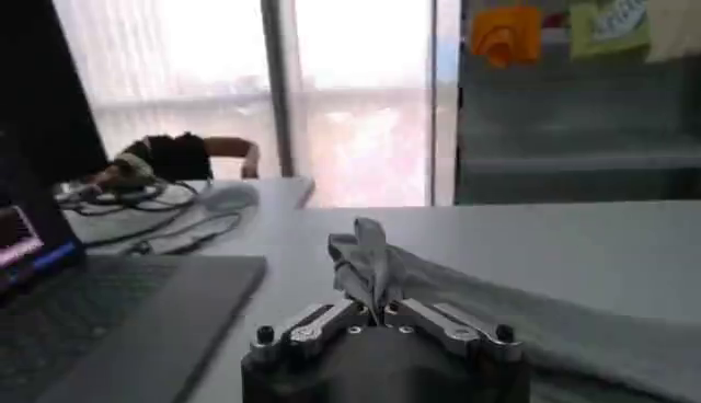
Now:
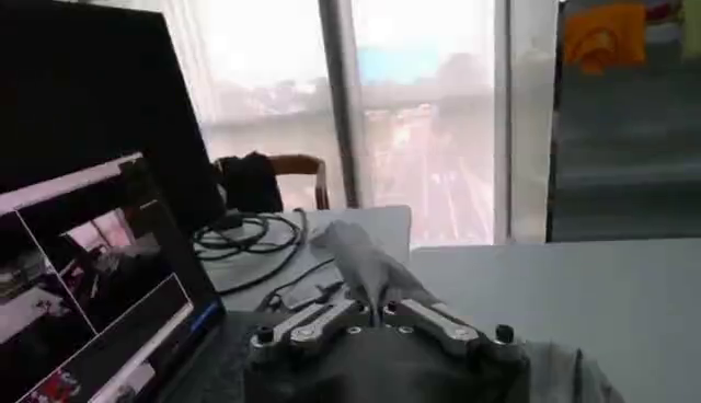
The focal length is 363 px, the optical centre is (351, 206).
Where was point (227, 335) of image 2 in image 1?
[82, 274]
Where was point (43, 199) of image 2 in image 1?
out of view
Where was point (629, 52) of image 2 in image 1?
[526, 49]
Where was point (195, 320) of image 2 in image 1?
[42, 256]
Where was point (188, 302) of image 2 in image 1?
[34, 238]
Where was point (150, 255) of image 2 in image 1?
out of view
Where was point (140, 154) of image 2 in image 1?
out of view
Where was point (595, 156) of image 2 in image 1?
[505, 147]
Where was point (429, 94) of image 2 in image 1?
[365, 84]
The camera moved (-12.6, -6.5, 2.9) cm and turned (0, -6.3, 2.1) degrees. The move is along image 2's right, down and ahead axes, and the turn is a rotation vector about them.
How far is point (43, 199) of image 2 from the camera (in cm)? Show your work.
In image 1: out of view, so can't triangulate
Depth ≈ 30.8 cm
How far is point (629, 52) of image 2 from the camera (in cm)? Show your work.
In image 1: (526, 49)
Lens distortion: small
Without the rotation = (526, 49) rotated by (0, 6.3, -2.1) degrees = (572, 32)
Parallax in x = 572 − 629 = -57 px
Pixels from centre = 572 − 351 = 221 px
Depth = (focal length × move right − pixels from centre × move ahead) ÷ parallax = (363 × (-12.6) − 221 × 2.9) ÷ (-57) = (-4573.8 − 640.9) ÷ (-57) = -5214.7 ÷ (-57) = 91.5 cm
